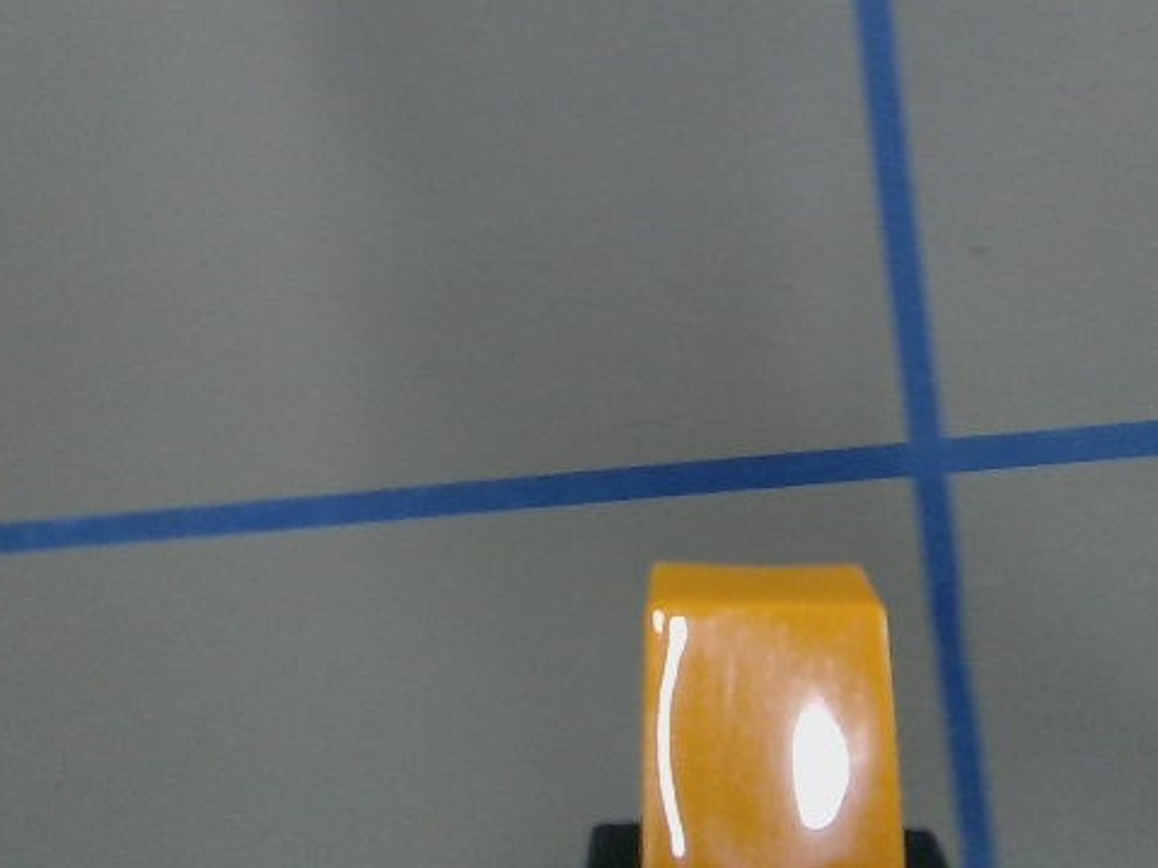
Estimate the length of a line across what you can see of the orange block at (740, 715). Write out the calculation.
Physical size: about 3.0 cm
Edges: (644, 715), (893, 715)
Size in the image = 893 - 644 = 249 px
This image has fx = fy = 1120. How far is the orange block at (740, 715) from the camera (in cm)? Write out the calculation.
Distance = focal length * physical size / size in the image = 1120 * 3.0 / 249 = 13.5 cm
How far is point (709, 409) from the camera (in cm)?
32.5
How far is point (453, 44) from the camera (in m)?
0.330
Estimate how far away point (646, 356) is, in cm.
32.7
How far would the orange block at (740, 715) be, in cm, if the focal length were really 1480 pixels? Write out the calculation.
Distance = focal length * physical size / size in the image = 1480 * 3.0 / 249 = 17.8 cm
